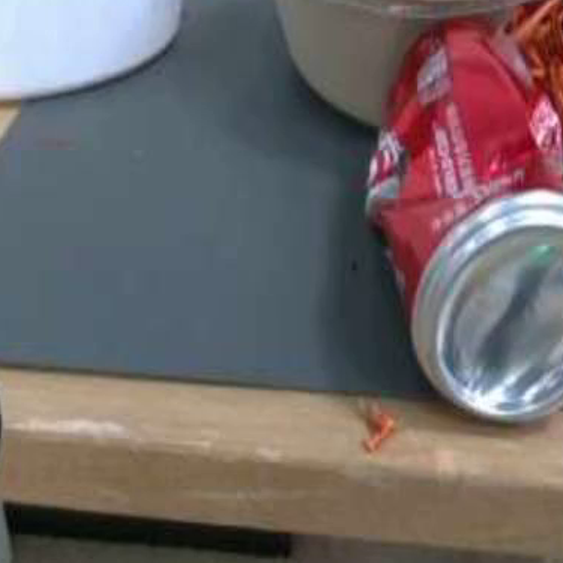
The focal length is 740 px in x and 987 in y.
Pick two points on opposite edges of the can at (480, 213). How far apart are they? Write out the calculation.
Physical span: about 12.9 cm
Edge pixels: (421, 37), (548, 413)
Span in the image = sqrt((548 - 421)^2 + (413 - 37)^2) = 397 px
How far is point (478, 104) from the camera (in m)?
0.248
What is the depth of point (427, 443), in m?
0.208
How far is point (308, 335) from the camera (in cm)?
24.1
